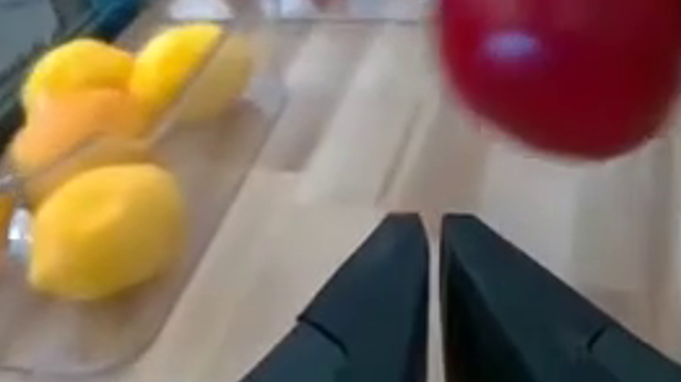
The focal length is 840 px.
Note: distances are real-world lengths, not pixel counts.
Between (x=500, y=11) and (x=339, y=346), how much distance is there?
0.14m

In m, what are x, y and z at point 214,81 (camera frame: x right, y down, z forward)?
(-0.067, -0.058, 0.445)

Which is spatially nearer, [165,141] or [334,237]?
[334,237]

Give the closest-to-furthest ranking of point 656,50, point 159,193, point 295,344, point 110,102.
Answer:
point 295,344 < point 656,50 < point 159,193 < point 110,102

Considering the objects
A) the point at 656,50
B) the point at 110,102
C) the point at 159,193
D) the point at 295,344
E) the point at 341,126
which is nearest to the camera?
the point at 295,344

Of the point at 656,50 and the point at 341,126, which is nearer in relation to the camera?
the point at 656,50

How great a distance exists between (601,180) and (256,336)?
0.559 ft

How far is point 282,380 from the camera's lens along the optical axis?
65 millimetres

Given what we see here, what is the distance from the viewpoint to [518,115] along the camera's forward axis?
0.677ft

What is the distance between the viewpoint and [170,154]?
44.7cm

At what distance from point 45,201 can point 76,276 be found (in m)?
0.05

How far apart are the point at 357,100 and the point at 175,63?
10.1 centimetres

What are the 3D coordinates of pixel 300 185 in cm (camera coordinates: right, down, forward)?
(-1.9, -0.3, 41.1)

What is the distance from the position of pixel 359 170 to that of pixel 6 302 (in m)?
0.17

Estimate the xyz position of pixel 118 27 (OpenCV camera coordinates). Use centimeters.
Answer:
(-15.3, -11.3, 57.6)

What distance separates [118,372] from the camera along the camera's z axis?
33.3 centimetres

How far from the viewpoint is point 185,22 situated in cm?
57.6

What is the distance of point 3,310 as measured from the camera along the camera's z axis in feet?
1.21

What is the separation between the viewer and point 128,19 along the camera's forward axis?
1.911 ft

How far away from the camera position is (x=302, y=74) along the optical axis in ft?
1.63

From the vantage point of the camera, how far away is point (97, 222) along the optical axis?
1.118 ft

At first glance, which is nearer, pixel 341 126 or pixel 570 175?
pixel 570 175

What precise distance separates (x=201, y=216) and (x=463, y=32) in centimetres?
22.5
